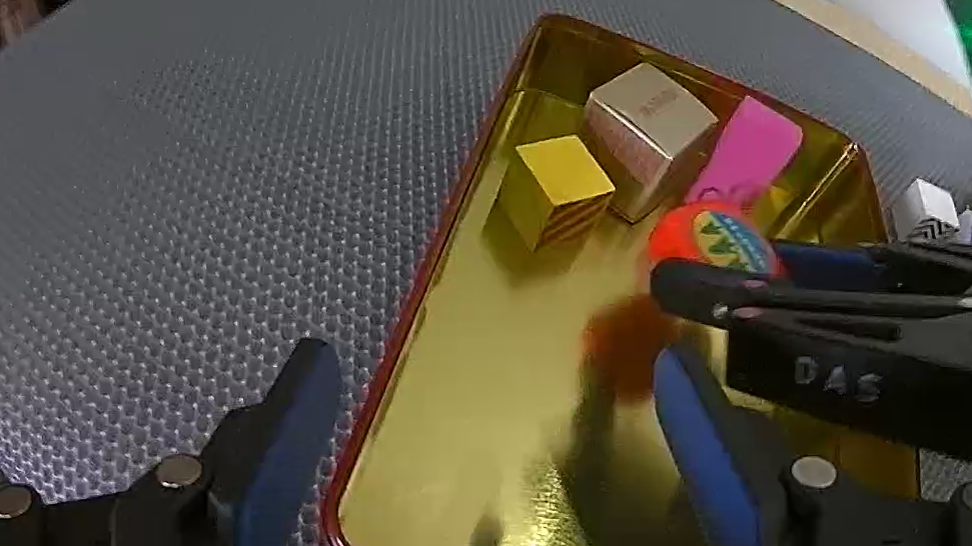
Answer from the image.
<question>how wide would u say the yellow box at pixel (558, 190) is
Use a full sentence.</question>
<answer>The true width of the yellow box at pixel (558, 190) is 1.7 inches.</answer>
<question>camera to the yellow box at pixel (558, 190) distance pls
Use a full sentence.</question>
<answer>In camera coordinates, the yellow box at pixel (558, 190) has a depth of 9.2 inches.</answer>
